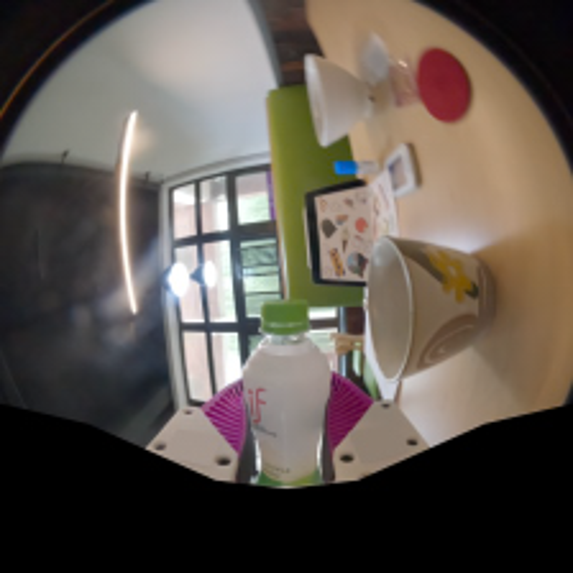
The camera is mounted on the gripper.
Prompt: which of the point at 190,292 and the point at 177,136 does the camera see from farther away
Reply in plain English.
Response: It would be the point at 190,292.

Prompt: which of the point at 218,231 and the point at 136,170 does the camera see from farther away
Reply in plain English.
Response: It would be the point at 218,231.

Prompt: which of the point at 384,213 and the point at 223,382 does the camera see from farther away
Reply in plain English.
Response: It would be the point at 223,382.

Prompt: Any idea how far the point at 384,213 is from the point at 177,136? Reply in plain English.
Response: Looks like 2.28 meters.

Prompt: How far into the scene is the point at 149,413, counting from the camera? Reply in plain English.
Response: Its depth is about 2.41 meters.

